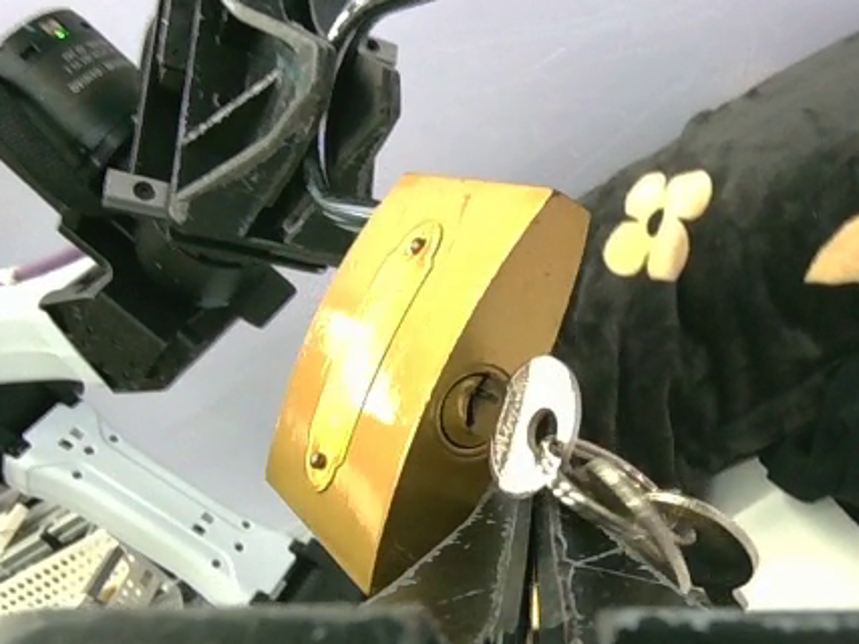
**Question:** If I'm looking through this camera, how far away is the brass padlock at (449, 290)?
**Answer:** 4.8 inches

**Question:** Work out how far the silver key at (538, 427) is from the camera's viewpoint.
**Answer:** 5.0 inches

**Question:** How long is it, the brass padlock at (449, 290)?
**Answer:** 2.6 inches

